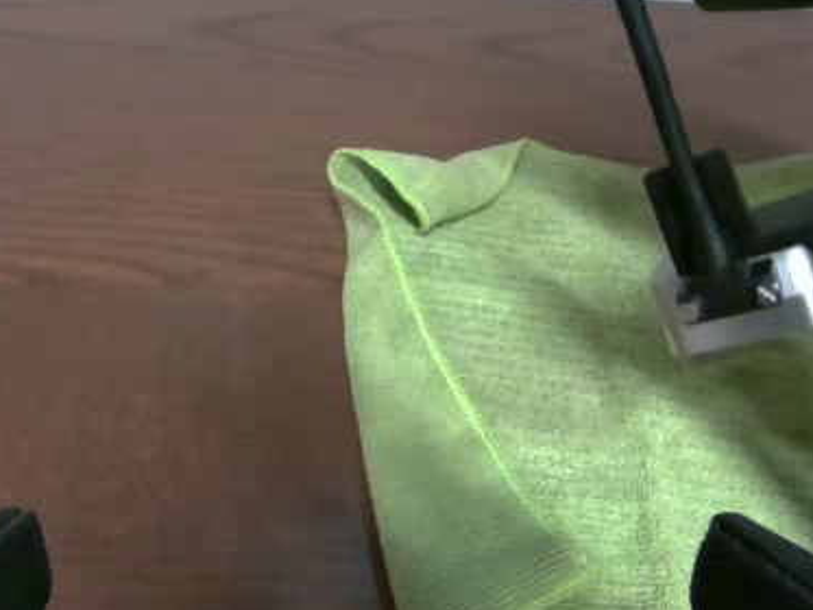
1. Going 300 mm along the direction the fingers point: short of the cloth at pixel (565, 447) still?
No
2. In order to align with the cloth, should the arm translate left or right? Tell me briefly.
Right!
